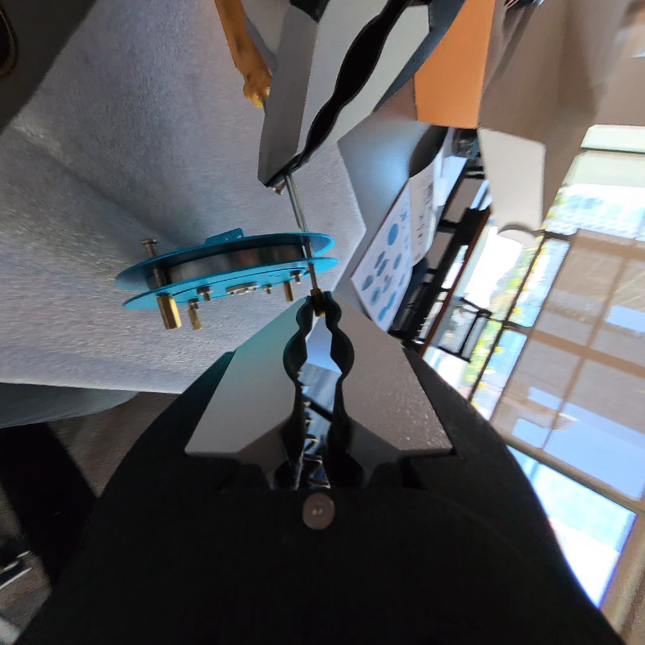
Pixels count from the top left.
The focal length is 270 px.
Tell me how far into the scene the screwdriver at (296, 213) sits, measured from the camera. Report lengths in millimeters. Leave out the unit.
148

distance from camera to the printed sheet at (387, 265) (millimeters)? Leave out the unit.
543

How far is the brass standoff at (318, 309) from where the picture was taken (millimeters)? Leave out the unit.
140

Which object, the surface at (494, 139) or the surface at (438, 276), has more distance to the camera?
surface at (438, 276)

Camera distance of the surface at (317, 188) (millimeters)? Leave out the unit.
282

